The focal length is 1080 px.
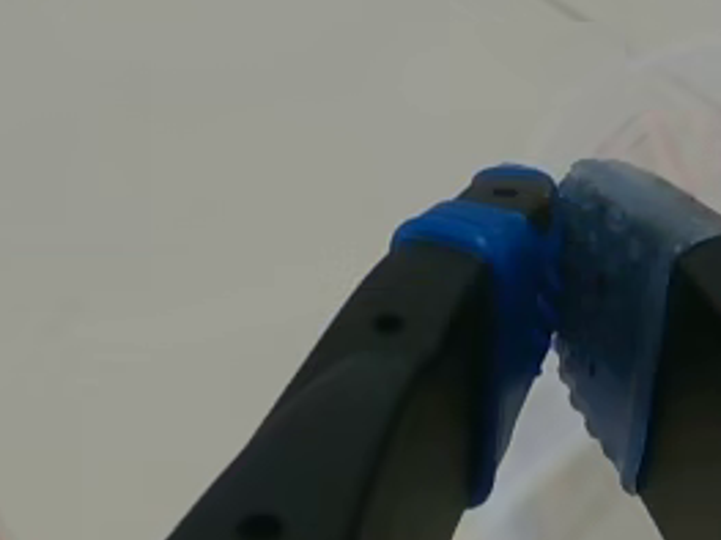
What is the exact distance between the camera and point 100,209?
16.05 inches

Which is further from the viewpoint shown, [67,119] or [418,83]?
[67,119]

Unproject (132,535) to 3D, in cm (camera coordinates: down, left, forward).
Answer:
(8.1, 6.9, 34.8)

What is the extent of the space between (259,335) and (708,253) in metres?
0.28

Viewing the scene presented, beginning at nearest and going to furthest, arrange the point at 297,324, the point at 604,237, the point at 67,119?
1. the point at 604,237
2. the point at 297,324
3. the point at 67,119

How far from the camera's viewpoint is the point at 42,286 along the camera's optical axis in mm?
404

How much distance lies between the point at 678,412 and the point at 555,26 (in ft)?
0.95

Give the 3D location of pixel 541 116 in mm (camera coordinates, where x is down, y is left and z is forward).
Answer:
(-50, -59, 345)

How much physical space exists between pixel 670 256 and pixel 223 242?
0.30 m

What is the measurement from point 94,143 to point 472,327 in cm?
35.8

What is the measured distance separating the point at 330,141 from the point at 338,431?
1.033 ft

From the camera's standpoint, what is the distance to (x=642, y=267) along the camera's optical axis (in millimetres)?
89

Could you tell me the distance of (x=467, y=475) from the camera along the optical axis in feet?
0.30

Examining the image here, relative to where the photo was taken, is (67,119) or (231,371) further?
(67,119)

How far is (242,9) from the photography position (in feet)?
1.37

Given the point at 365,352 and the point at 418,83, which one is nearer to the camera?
the point at 365,352

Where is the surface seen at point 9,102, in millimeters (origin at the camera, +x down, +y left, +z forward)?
(-69, 143, 450)

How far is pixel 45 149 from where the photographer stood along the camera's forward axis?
43.1 cm

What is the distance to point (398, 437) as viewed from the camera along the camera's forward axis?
0.07 metres

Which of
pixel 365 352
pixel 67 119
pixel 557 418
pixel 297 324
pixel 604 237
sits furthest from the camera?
pixel 67 119

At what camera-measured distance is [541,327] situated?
103mm

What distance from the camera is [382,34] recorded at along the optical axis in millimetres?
384

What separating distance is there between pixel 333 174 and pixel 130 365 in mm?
94
